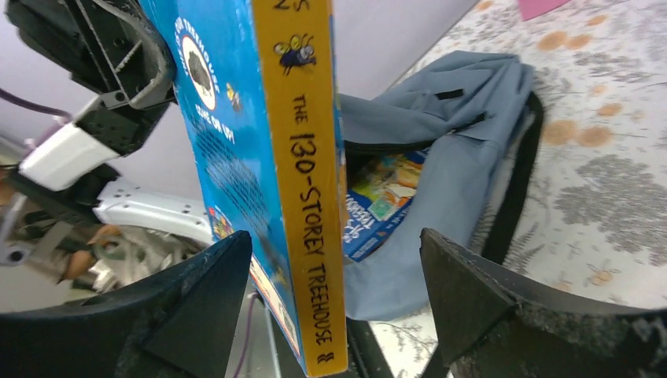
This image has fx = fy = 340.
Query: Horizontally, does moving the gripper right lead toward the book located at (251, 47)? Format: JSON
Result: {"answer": false}
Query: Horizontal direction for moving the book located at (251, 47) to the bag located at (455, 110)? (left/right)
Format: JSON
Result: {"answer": "right"}
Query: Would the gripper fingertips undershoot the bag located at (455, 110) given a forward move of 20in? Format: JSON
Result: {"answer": false}
